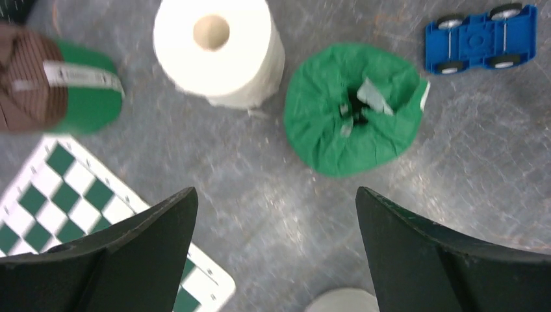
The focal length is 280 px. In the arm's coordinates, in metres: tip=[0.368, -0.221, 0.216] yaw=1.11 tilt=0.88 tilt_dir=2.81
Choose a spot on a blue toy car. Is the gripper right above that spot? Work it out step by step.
Blue toy car: at (486, 40)
Spot straight below the gripper: (302, 170)
Error right in the picture ≈ 0.194 m
Error up in the picture ≈ 0.139 m
Picture right, in the arm's axes = (cos(yaw), sin(yaw)) = (cos(1.11), sin(1.11)) = (0.445, 0.896)
Picture up, in the arm's axes = (-sin(yaw), cos(yaw)) = (-0.896, 0.445)
Move = error right * picture right + error up * picture up = 0.194 * (0.445, 0.896) + 0.139 * (-0.896, 0.445) = (-0.038, 0.236) m
New position = tip + move = (0.368, -0.221) + (-0.038, 0.236) = (0.330, 0.015) m
Length of the move = sqrt((-0.038)^2 + 0.236^2) = 0.239 m
Lined up (within 0.02 m)? 0.239 >= 0.02, so no
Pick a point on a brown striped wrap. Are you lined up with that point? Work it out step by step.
Brown striped wrap: at (33, 102)
Spot straight below the gripper: (302, 170)
Error right in the picture ≈ -0.250 m
Error up in the picture ≈ 0.070 m
Picture right, in the arm's axes = (cos(yaw), sin(yaw)) = (cos(1.11), sin(1.11)) = (0.445, 0.896)
Picture up, in the arm's axes = (-sin(yaw), cos(yaw)) = (-0.896, 0.445)
Move = error right * picture right + error up * picture up = -0.250 * (0.445, 0.896) + 0.070 * (-0.896, 0.445) = (-0.174, -0.193) m
New position = tip + move = (0.368, -0.221) + (-0.174, -0.193) = (0.194, -0.414) m
Length of the move = sqrt((-0.174)^2 + (-0.193)^2) = 0.260 m
Lined up (within 0.02 m)? 0.260 >= 0.02, so no
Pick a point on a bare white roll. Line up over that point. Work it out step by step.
Bare white roll: at (217, 41)
Spot straight below the gripper: (302, 170)
Error right in the picture ≈ -0.074 m
Error up in the picture ≈ 0.126 m
Picture right, in the arm's axes = (cos(yaw), sin(yaw)) = (cos(1.11), sin(1.11)) = (0.445, 0.896)
Picture up, in the arm's axes = (-sin(yaw), cos(yaw)) = (-0.896, 0.445)
Move = error right * picture right + error up * picture up = -0.074 * (0.445, 0.896) + 0.126 * (-0.896, 0.445) = (-0.146, -0.010) m
New position = tip + move = (0.368, -0.221) + (-0.146, -0.010) = (0.222, -0.231) m
Length of the move = sqrt((-0.146)^2 + (-0.010)^2) = 0.146 m
Lined up to begin with (within 0.02 m)? 0.146 >= 0.02, so no
